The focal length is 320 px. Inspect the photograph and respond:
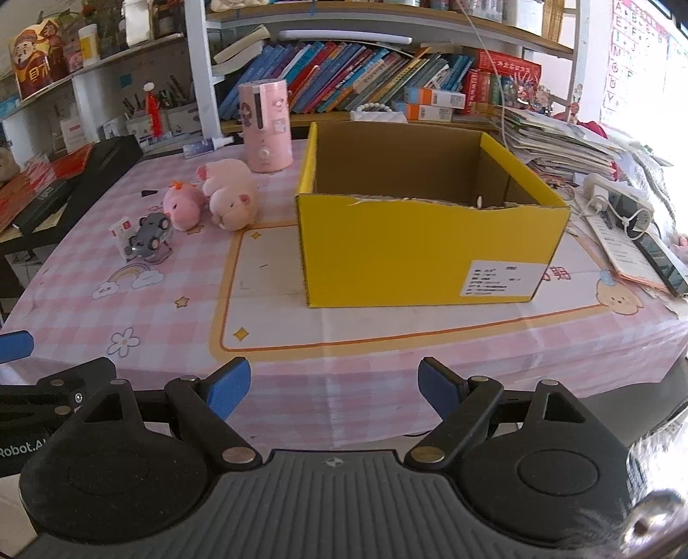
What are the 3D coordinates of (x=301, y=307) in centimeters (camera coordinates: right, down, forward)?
(-2.9, 2.0, 30.4)

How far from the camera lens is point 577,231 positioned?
40.5 centimetres

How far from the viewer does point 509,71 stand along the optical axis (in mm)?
625

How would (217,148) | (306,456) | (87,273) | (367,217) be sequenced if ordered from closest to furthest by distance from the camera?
1. (306,456)
2. (367,217)
3. (87,273)
4. (217,148)

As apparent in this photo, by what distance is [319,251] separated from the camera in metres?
0.253

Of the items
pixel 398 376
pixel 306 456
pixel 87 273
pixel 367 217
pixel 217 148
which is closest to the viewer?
pixel 306 456

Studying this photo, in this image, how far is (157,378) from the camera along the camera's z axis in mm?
253

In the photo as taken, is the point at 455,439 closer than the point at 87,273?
Yes

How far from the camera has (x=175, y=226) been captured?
0.395 m

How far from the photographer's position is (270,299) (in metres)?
0.311

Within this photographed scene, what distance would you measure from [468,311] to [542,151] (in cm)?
47.5

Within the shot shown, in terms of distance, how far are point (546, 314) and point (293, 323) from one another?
26.3 cm

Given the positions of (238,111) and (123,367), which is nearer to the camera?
(123,367)

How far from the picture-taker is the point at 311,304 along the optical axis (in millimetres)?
298

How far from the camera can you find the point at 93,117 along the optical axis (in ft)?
2.137

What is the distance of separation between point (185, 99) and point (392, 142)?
0.707 metres

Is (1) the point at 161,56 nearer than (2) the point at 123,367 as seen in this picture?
No

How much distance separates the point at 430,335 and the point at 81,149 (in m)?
0.927

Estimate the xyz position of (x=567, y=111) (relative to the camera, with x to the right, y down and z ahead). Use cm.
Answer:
(63.9, -47.2, 59.5)

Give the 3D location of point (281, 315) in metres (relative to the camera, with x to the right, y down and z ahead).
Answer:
(-0.047, 0.028, 0.295)

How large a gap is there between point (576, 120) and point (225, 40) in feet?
3.353

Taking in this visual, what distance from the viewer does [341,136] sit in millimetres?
385

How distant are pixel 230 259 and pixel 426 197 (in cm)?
28.6
